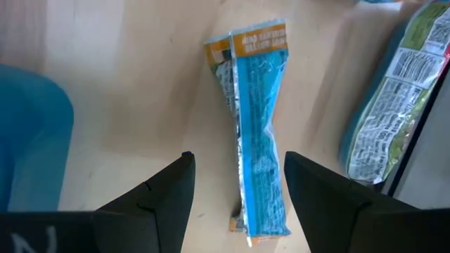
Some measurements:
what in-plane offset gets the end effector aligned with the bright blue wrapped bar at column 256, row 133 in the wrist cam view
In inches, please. It needs 0.2 inches right and 0.4 inches up.
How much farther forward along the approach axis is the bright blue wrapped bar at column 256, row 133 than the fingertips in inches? Around 0.5 inches to go.
